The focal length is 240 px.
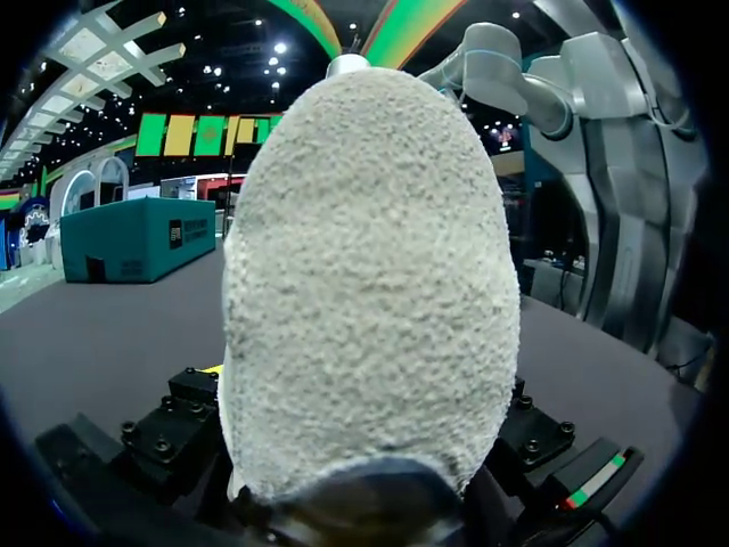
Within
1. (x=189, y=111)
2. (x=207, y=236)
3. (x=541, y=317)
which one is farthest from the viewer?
(x=189, y=111)

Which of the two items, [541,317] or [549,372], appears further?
[541,317]

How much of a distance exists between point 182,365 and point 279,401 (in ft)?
0.491

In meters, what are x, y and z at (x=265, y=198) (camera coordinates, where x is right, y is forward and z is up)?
(-0.019, 0.047, 0.016)

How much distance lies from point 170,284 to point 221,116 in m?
5.637

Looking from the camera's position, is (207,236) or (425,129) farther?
(207,236)

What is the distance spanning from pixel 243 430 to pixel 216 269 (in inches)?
17.09

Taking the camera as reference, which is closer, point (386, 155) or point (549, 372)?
point (386, 155)

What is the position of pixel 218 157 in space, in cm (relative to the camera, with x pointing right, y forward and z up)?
(-298.9, 415.1, 247.9)

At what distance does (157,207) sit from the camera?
0.291m

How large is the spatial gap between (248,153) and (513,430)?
2677mm

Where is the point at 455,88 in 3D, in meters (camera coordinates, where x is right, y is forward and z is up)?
(0.278, 0.491, 0.522)

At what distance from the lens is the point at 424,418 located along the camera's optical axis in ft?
0.128

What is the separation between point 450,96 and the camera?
0.551 metres

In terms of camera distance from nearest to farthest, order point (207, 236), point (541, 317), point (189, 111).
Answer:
point (541, 317), point (207, 236), point (189, 111)

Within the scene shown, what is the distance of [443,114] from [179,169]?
19.486ft

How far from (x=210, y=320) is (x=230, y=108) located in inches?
227.62

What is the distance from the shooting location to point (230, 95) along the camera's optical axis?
3638 millimetres

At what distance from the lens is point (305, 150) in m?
0.047

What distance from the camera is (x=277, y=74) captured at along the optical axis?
356.1 centimetres

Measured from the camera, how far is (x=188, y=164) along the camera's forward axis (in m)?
3.939

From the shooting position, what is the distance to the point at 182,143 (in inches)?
146.58

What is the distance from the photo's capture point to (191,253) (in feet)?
1.479
